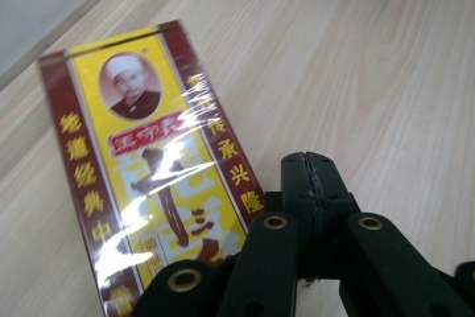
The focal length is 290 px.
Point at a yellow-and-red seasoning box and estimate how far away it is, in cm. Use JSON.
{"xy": [148, 172], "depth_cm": 9.9}
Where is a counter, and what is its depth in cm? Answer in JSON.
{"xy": [368, 85], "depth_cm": 15.6}
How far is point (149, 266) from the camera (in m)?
0.091
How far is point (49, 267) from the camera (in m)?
0.107
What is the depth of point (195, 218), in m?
0.098
